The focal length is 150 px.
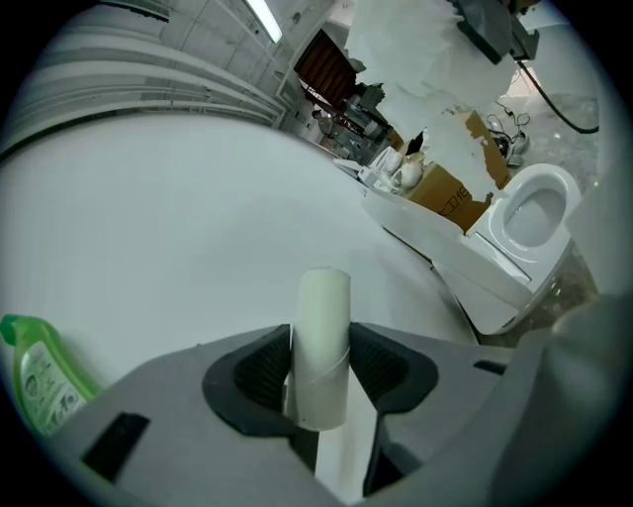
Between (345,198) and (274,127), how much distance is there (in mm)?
3319

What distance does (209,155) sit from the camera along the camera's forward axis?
0.407m

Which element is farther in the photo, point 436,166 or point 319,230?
point 436,166

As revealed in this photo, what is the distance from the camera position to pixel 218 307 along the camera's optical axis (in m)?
0.155

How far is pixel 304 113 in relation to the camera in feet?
11.202

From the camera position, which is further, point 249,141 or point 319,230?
point 249,141

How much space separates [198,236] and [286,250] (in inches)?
6.24

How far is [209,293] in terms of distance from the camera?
0.159m

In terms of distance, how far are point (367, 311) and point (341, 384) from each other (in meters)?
0.220

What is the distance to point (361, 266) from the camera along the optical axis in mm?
386

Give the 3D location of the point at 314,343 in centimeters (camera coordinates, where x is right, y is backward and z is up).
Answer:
(-0.3, -8.5, -5.8)

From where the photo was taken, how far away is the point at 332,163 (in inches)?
77.22

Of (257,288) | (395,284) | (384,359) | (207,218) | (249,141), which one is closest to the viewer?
(384,359)

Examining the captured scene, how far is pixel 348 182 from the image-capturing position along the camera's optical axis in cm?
133.8

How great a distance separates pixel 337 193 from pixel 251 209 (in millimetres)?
601

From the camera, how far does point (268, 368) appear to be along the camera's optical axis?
0.209 ft

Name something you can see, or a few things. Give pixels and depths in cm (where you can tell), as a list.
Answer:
- old cardboard core (322, 338): 8.6 cm
- toilet (534, 213)

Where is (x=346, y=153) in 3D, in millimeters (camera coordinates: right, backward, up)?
(825, -3939, 2890)
